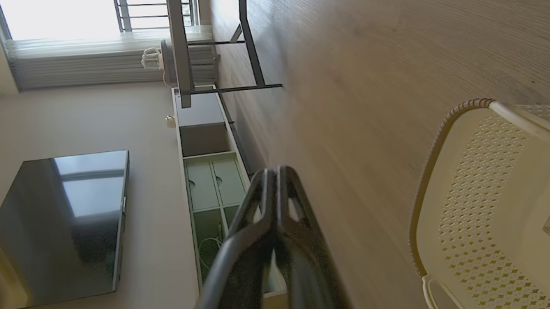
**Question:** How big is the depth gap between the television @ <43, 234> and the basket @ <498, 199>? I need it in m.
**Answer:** Roughly 1.38 m farther from the camera.

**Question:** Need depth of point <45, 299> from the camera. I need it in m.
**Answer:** 1.59 m.

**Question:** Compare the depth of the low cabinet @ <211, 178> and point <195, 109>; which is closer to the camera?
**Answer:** It looks like the low cabinet @ <211, 178> is nearer.

